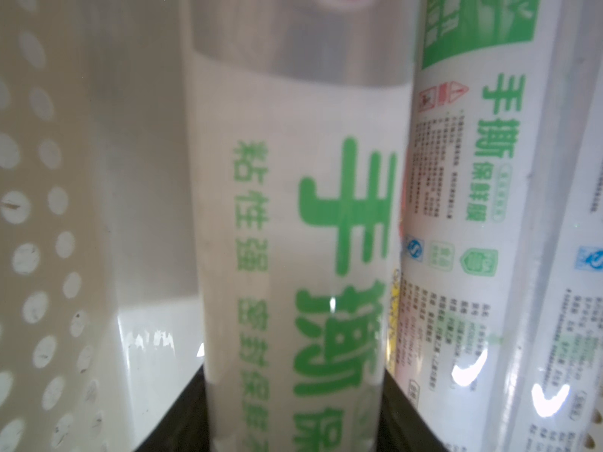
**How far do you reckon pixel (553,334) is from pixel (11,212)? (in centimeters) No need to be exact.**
About 20 cm apart.

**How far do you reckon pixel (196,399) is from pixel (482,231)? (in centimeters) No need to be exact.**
About 11 cm apart.

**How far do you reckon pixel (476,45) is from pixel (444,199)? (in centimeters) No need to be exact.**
About 5 cm apart.

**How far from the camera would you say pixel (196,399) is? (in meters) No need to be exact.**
That's 0.07 m.

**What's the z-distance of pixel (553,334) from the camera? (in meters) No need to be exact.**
Close to 0.11 m.

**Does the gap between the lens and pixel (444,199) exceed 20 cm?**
Nope

